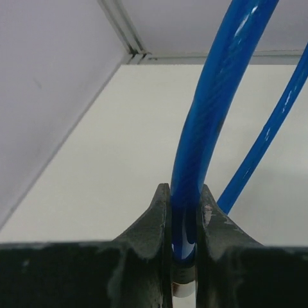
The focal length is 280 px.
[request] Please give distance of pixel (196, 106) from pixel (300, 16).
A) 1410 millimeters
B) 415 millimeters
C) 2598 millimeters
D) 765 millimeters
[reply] B) 415 millimeters
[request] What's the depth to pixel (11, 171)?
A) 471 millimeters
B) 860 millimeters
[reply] A) 471 millimeters
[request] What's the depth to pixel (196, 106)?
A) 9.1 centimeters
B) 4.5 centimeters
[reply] A) 9.1 centimeters
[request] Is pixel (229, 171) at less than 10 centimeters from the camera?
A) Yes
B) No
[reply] B) No
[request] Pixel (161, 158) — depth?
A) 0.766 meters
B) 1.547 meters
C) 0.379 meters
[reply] C) 0.379 meters
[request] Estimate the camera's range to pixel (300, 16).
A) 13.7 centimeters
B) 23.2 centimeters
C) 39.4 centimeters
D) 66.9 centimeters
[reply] C) 39.4 centimeters
